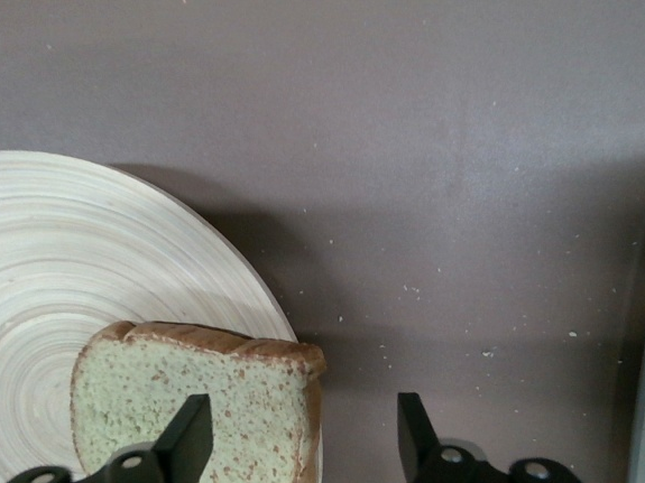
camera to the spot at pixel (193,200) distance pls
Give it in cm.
24.6

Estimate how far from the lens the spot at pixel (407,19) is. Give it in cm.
22.5

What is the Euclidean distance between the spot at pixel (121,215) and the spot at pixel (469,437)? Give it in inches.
8.7

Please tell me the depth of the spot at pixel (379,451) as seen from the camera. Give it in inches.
9.8

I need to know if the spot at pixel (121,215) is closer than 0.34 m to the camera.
Yes

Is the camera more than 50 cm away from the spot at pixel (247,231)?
No

